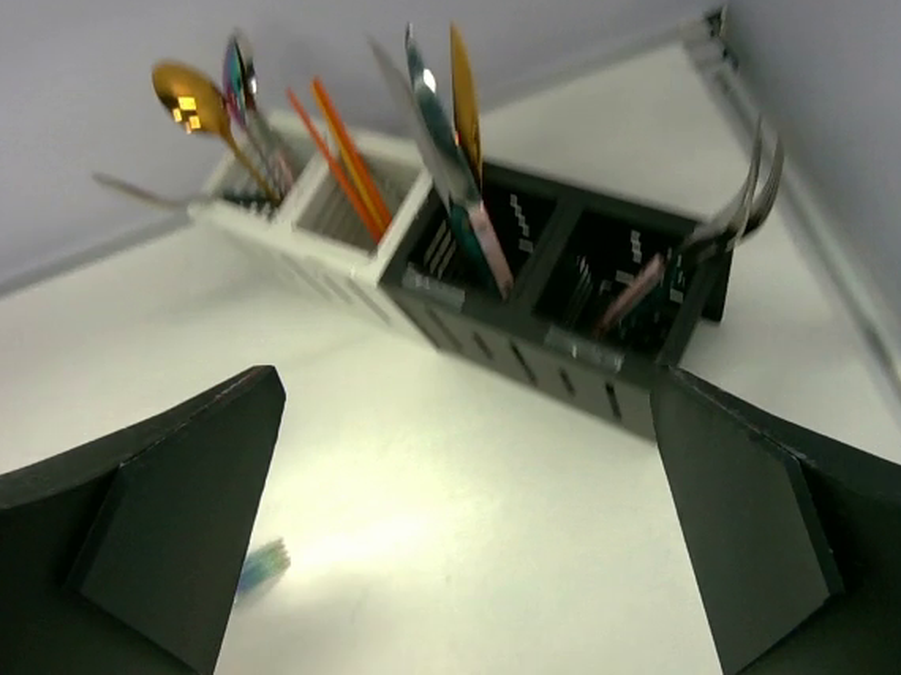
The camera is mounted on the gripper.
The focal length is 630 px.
Input: Does the gold spoon seen at (192, 98) lie on the left-hand or right-hand side of the gripper?
Output: Left.
Input: How far away from the fingertips is the white container seen at (312, 241), in cm?
Output: 30.3 cm.
Input: How far is it, along the gripper's heading, from the fingertips to the gold spoon seen at (192, 98), in cm?
Output: 33.5 cm.
